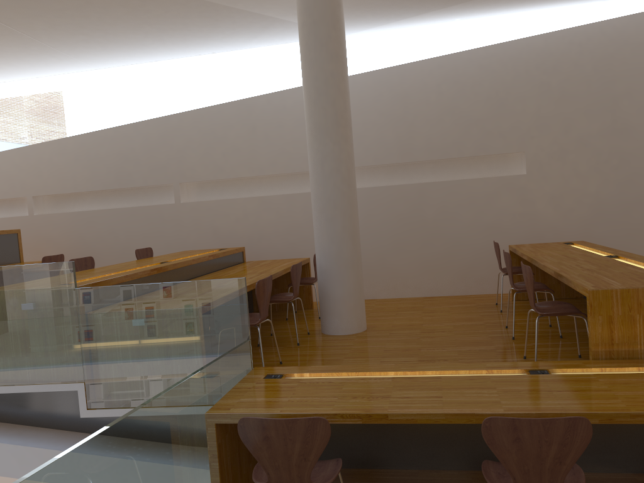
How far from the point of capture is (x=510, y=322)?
506cm

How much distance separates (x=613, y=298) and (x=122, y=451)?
251cm

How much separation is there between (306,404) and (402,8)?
4760 mm

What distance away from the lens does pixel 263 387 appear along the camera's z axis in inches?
116

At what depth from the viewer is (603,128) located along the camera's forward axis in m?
6.27

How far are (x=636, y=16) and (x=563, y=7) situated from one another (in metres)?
0.76

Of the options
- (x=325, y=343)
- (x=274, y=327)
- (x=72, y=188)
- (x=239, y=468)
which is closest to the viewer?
(x=239, y=468)

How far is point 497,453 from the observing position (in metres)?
2.10

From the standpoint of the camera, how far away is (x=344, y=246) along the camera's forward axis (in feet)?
16.5

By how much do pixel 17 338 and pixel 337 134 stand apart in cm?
296

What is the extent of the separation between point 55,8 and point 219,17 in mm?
1624

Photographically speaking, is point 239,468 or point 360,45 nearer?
point 239,468

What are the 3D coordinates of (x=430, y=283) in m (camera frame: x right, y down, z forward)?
(1.31, 0.51, 6.76)

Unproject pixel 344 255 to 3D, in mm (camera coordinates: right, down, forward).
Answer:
(201, 122, 5025)

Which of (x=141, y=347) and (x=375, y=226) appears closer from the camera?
(x=141, y=347)

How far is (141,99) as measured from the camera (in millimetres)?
7448

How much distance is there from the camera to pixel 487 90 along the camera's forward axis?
255 inches

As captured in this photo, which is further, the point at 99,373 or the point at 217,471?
the point at 99,373

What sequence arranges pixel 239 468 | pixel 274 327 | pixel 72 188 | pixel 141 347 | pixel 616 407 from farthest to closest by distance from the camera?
pixel 72 188 → pixel 274 327 → pixel 141 347 → pixel 239 468 → pixel 616 407

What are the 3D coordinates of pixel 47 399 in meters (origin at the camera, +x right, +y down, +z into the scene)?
(-1.87, 1.08, 3.80)

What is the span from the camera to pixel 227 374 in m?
3.04

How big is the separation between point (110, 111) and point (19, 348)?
478cm

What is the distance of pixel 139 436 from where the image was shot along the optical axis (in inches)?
88.5
